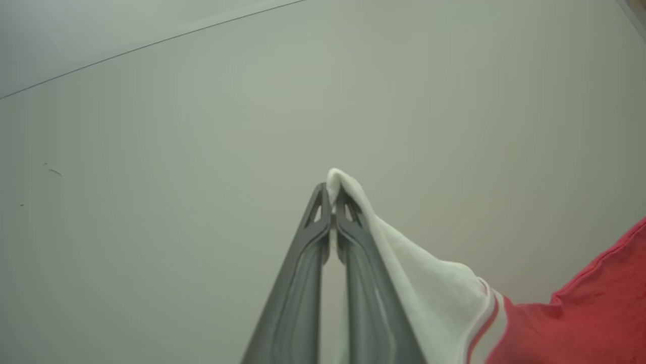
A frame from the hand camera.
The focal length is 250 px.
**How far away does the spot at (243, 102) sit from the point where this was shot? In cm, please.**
43.5

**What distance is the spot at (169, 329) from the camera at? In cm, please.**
40.6

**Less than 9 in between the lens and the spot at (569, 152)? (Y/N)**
N

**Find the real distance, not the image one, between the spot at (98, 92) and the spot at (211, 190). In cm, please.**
25.6

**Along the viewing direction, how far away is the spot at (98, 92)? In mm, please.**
407

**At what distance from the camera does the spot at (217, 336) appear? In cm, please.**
41.0

